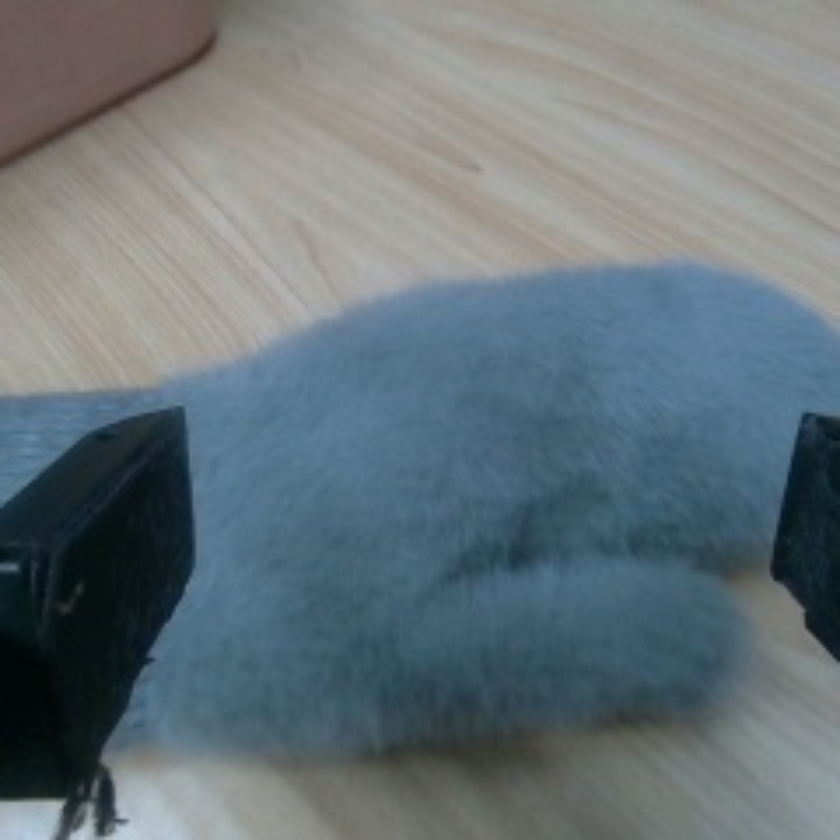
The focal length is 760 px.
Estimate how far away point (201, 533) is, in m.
0.151
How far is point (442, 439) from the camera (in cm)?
15.2
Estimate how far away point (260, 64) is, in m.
0.292
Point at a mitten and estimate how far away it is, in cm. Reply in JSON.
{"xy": [456, 509], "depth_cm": 14.8}
